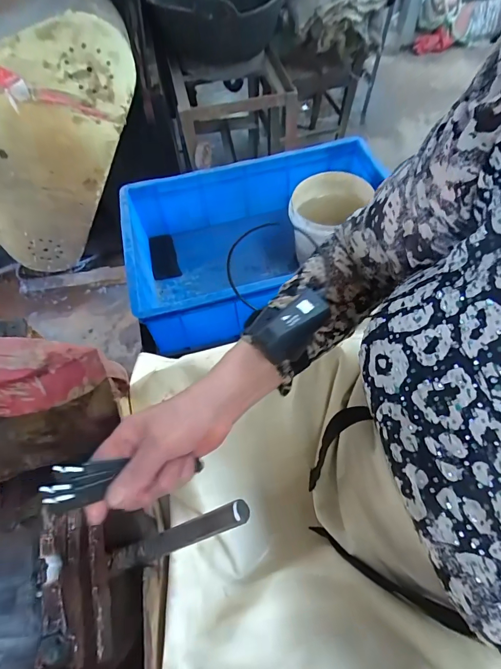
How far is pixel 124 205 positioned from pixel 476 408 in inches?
27.83

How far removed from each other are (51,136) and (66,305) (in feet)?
2.391

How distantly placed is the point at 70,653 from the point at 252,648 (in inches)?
6.49

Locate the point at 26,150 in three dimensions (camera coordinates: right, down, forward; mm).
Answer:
(-621, -508, 1047)

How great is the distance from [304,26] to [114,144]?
3.400 feet

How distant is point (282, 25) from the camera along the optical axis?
149.9 cm

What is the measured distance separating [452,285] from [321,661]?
0.317m

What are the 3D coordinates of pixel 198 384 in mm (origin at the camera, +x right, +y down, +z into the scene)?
(-45, 43, 323)

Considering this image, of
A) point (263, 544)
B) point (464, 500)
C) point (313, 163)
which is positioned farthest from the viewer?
point (313, 163)

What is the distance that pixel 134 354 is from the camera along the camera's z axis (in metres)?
1.433

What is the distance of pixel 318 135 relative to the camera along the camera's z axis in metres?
1.922

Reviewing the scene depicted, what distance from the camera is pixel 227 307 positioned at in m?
0.633

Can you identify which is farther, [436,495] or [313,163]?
[313,163]

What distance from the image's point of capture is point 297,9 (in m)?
1.479

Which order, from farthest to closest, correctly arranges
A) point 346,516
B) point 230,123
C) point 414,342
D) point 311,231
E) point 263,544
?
point 230,123 → point 311,231 → point 263,544 → point 346,516 → point 414,342

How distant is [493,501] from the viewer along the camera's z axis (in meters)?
0.190

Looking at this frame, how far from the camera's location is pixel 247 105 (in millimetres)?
1230

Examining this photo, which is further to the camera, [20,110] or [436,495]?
[20,110]

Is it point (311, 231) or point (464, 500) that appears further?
point (311, 231)

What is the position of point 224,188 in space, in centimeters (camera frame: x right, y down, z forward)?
(-5.7, -31.6, 82.2)

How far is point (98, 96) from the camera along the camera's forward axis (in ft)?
3.251

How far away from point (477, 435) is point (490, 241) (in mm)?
106

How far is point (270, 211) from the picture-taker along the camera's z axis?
0.906m
